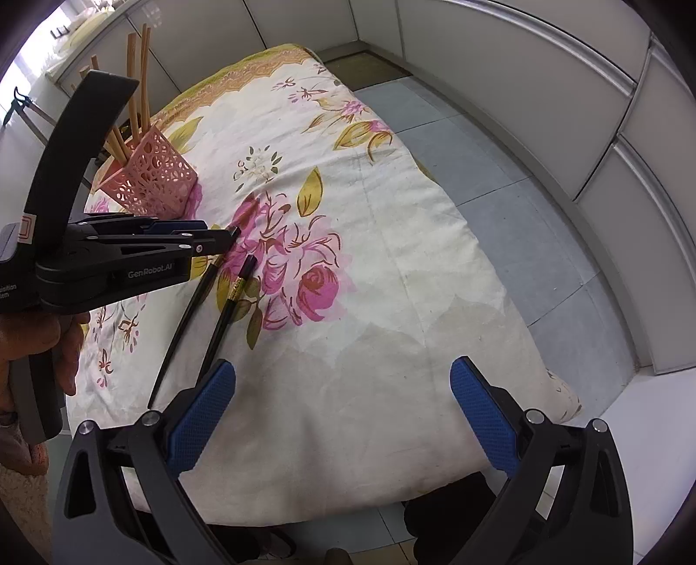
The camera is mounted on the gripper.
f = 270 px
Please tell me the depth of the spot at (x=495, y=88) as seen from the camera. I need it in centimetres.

41.7

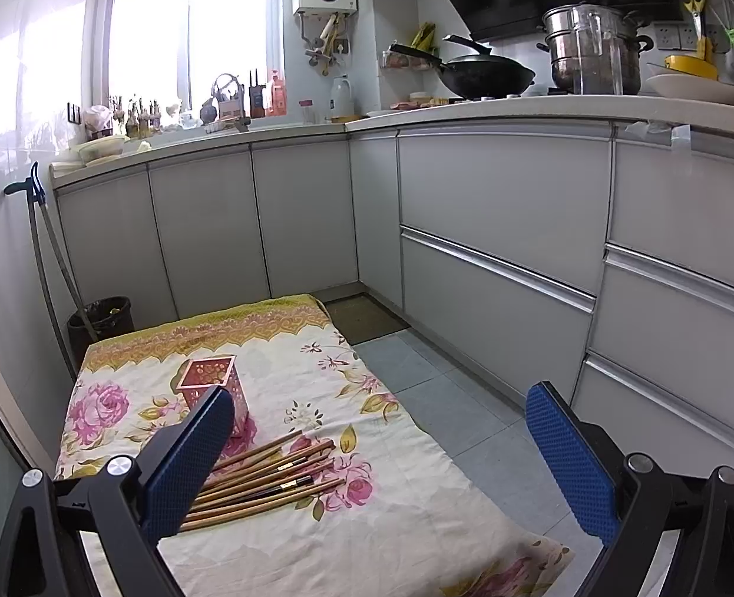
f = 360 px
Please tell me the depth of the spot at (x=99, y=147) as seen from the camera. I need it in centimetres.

111.5

